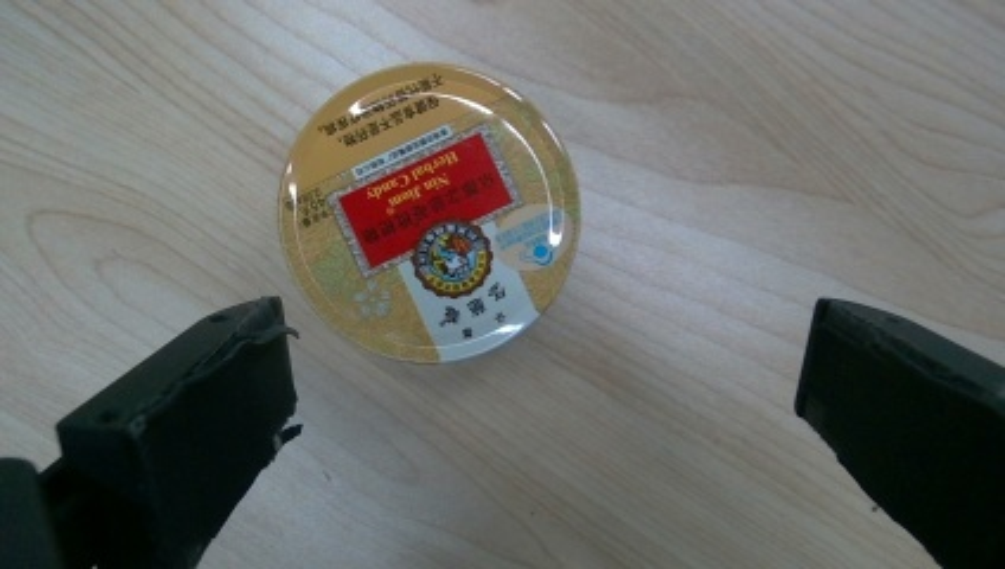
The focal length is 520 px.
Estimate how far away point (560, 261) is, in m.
0.119
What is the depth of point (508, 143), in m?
0.118
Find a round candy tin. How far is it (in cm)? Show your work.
Position in the image: (430, 195)
Endpoints: (346, 88), (510, 335)
Size in pixels = √((510 - 346)² + (335 - 88)²) = 296 px
True size ≈ 6.7 cm
Distance = focal length × true size / size in pixels = 520 × 6.7 / 296 = 11.8 cm
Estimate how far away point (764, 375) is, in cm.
14.6
